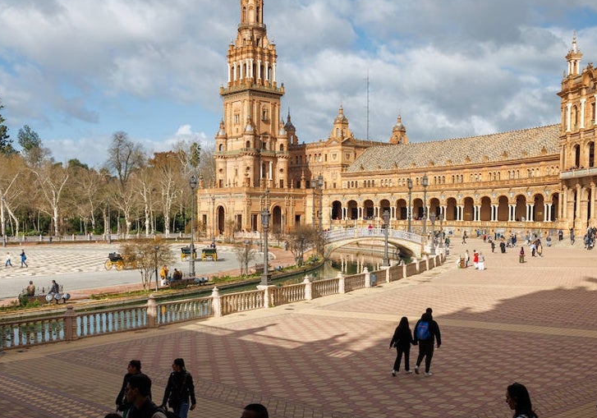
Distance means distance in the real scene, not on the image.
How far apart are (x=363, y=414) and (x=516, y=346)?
24.8ft

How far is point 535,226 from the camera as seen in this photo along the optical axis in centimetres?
7138

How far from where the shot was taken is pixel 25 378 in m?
13.1

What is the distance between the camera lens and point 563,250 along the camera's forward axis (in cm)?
5305

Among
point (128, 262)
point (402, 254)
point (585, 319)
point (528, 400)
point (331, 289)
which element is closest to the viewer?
point (528, 400)

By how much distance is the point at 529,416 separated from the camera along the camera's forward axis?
5199 mm

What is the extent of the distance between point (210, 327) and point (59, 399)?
9050 millimetres

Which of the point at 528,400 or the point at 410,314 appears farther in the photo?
the point at 410,314

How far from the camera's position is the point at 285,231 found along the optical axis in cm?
7813

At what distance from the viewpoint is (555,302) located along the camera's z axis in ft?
82.1

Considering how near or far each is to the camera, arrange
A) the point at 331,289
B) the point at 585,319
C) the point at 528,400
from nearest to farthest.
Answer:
1. the point at 528,400
2. the point at 585,319
3. the point at 331,289

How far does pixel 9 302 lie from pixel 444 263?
29.1 metres

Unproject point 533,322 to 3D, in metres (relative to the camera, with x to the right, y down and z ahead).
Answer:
(7.56, 3.70, 20.82)

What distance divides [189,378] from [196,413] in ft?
11.1

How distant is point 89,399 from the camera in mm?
11598

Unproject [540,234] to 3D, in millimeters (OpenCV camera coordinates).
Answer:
(24279, 2694, 65540)

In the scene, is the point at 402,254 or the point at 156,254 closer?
the point at 156,254

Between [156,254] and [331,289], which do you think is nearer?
[331,289]

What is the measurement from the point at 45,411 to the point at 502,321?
15.2 meters

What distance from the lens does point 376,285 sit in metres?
33.0

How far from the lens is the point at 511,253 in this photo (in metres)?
51.4

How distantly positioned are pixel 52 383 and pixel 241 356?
15.7 feet

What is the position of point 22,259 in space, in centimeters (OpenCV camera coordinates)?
(-2076, 377, 4632)
